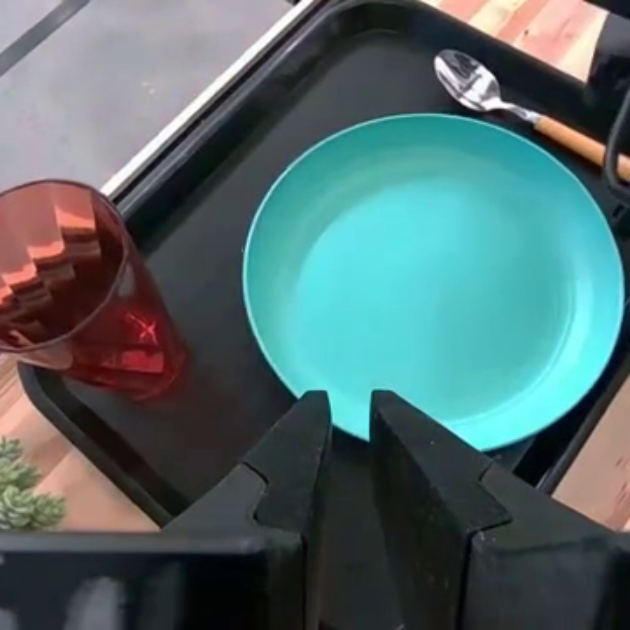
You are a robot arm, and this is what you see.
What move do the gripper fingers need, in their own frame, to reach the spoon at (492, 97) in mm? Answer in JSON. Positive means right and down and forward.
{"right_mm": 144, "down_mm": -70, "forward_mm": 404}
